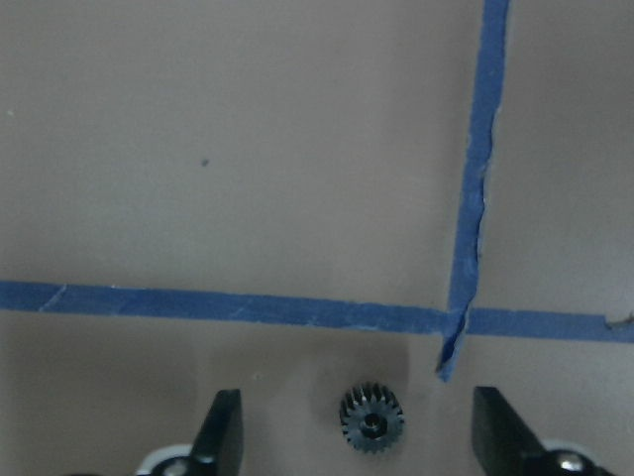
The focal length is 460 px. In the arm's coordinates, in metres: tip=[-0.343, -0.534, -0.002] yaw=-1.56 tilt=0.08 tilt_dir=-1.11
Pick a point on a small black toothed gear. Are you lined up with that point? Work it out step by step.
Small black toothed gear: pixel (370, 412)
Spot straight below the gripper: (355, 404)
Gap right in the image ≈ 0.006 m
Gap up in the image ≈ -0.002 m
Image right, in the arm's axes = (cos(yaw), sin(yaw)) = (cos(-1.56), sin(-1.56)) = (0.011, -1.000)
Image up, in the arm's axes = (-sin(yaw), cos(yaw)) = (1.000, 0.011)
Move = gap right × image right + gap up × image up = 0.006 × (0.011, -1.000) + (-0.002) × (1.000, 0.011) = (-0.002, -0.006) m
Goal = tip + move = (-0.343, -0.534) + (-0.002, -0.006) = (-0.345, -0.540) m
Length of the move = √((-0.002)² + (-0.006)²) = 0.006 m
Lined up (within 0.02 m)? 0.006 < 0.02, so yes
